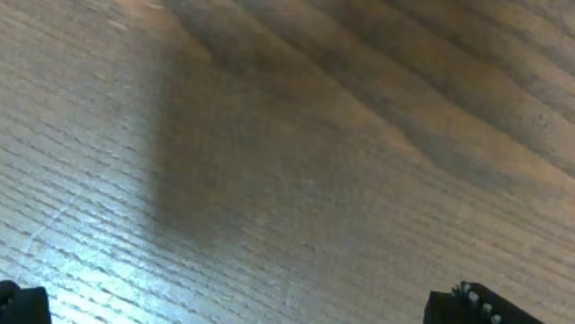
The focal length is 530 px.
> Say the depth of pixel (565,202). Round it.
18 cm.
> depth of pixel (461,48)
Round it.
17 cm.
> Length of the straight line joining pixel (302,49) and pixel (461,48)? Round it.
5 cm.
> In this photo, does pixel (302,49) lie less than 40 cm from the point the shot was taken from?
Yes.
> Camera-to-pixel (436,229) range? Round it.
18 cm.
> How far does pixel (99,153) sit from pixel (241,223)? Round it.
5 cm.
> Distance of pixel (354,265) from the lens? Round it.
17 cm.
